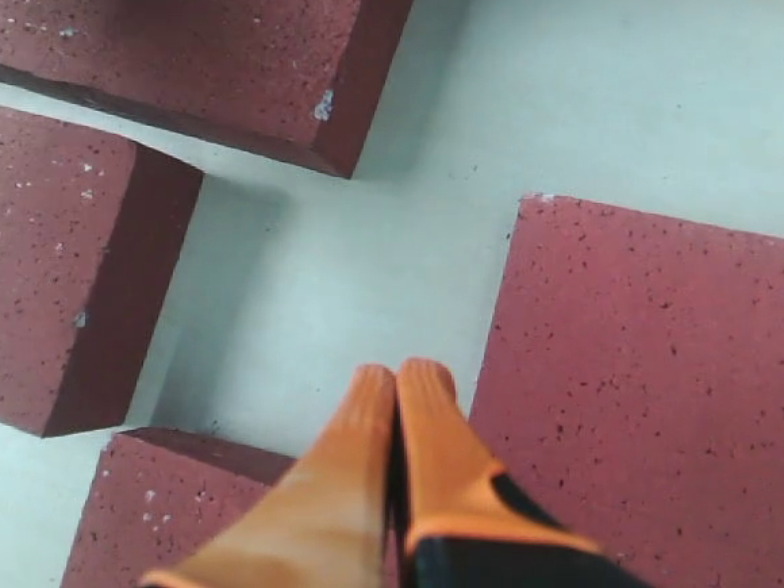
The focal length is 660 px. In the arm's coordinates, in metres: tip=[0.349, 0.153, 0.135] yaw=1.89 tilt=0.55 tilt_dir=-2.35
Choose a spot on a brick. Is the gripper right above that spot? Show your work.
Brick: at (84, 210)
Where the gripper would land: (481, 373)
Gap right in the image ~ -0.159 m
Gap up in the image ~ 0.059 m
Image right, in the arm's axes = (cos(yaw), sin(yaw)) = (cos(1.89), sin(1.89)) = (-0.314, 0.949)
Image up, in the arm's axes = (-sin(yaw), cos(yaw)) = (-0.949, -0.314)
Move = gap right * image right + gap up * image up = -0.159 * (-0.314, 0.949) + 0.059 * (-0.949, -0.314) = (-0.006, -0.169) m
Goal = tip + move = (0.349, 0.153) + (-0.006, -0.169) = (0.343, -0.016) m
Length of the move = sqrt((-0.006)**2 + (-0.169)**2) = 0.169 m
Lined up (within 0.02 m)? 0.169 >= 0.02, so no
